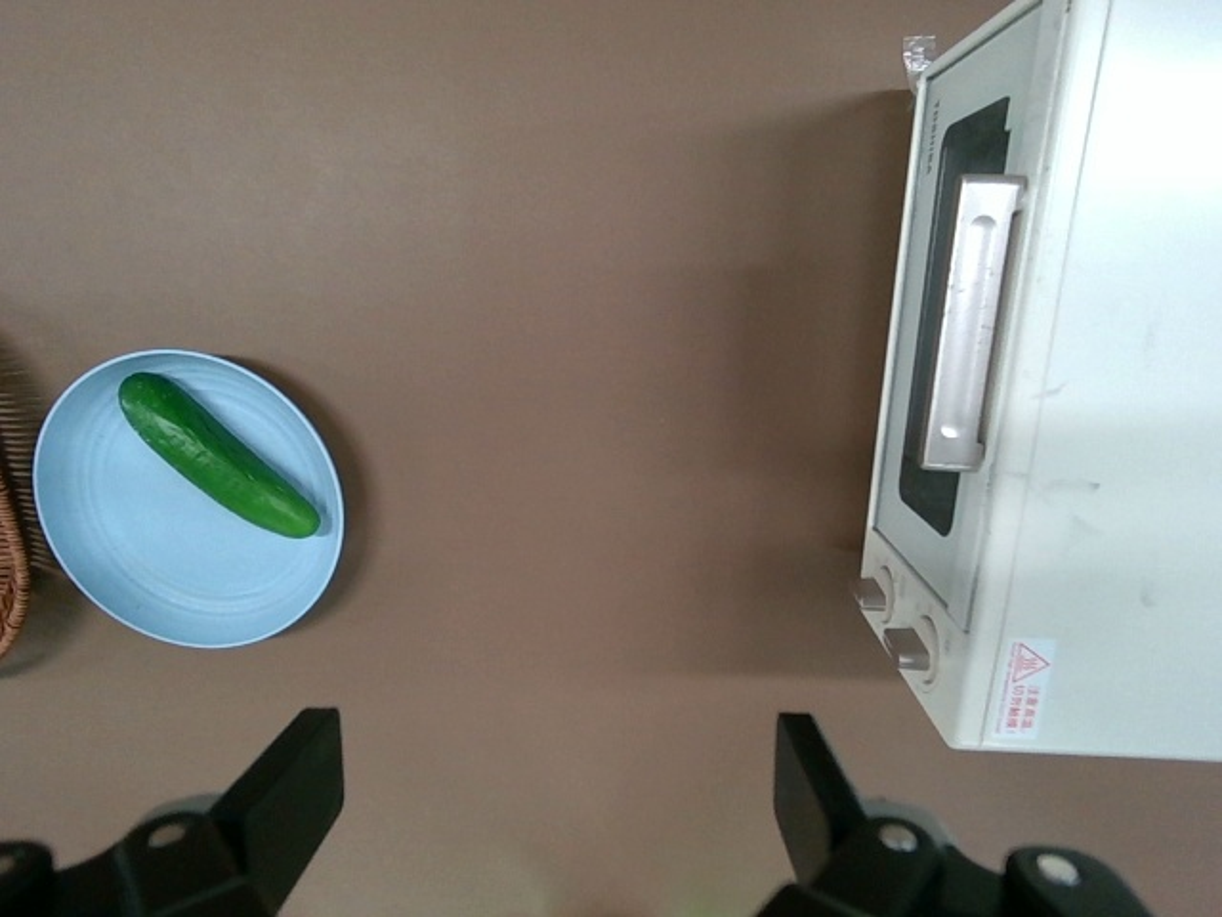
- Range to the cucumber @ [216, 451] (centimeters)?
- 51.1 centimeters.
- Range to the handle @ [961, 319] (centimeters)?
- 33.8 centimeters.
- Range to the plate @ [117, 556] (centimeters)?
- 55.7 centimeters.
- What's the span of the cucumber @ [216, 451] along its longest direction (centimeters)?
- 16.0 centimeters.
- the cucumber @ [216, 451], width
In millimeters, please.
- 43 millimeters.
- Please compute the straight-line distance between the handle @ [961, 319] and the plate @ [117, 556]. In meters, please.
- 0.601 meters.
